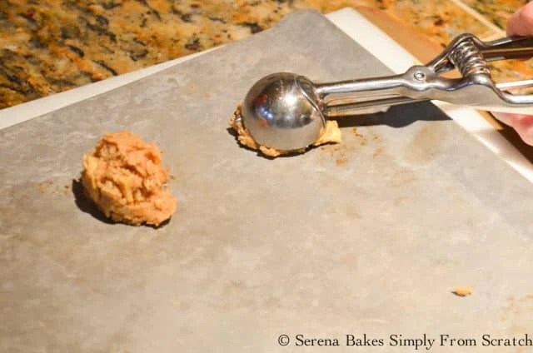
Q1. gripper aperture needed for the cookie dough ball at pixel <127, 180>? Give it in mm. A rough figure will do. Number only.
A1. 48

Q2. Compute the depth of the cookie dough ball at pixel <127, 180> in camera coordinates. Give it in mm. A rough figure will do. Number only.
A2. 460

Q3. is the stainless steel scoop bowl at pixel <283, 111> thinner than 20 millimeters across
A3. No.

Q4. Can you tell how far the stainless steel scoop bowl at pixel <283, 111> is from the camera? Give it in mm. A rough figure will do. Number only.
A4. 496

